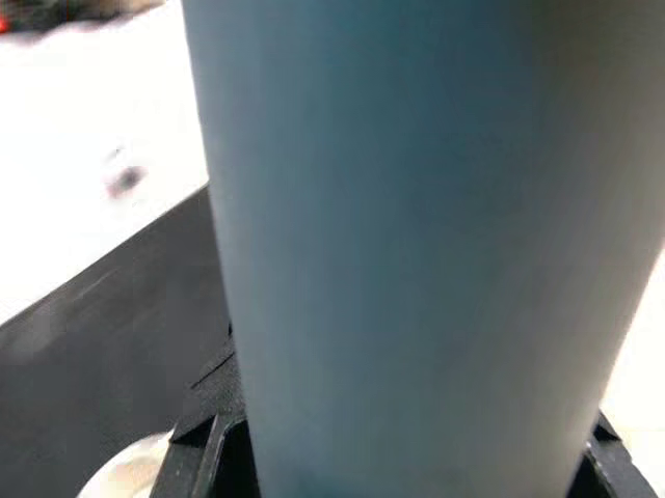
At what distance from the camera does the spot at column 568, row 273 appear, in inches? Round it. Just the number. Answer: 2
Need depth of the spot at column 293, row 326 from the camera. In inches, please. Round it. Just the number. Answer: 2
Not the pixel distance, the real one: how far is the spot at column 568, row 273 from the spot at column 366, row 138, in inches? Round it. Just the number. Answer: 1
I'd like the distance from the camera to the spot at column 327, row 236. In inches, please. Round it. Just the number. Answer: 2
